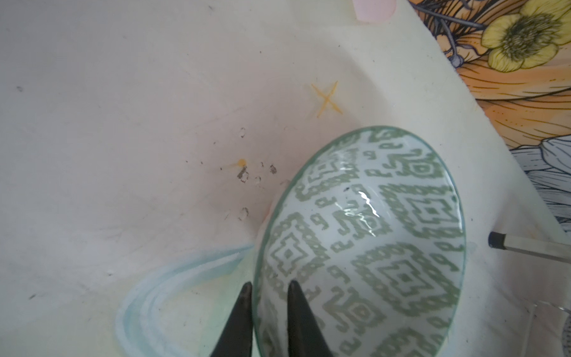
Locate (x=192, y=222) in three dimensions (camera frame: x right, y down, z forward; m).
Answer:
(-0.052, 0.023, 0.116)

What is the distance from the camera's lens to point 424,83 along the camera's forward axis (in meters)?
0.199

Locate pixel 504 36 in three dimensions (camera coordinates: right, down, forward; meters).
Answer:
(0.194, -0.118, 0.201)

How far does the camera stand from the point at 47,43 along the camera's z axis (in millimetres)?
88

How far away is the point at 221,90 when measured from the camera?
0.398 feet

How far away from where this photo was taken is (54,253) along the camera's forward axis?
9.1 cm

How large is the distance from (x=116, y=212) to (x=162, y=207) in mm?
20

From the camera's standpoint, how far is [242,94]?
0.415 ft

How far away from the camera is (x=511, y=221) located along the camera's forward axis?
10.36 inches

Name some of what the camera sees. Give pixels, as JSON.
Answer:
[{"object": "grey-green bowl", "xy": [363, 247]}]

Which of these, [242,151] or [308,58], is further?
[308,58]

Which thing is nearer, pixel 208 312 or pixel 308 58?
pixel 208 312

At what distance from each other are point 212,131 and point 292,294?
88 millimetres

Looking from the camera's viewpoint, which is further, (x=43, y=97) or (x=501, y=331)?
(x=501, y=331)

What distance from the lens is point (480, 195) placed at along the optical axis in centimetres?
23.6

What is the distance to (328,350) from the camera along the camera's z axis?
0.063 metres

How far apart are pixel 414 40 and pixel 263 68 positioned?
149 millimetres
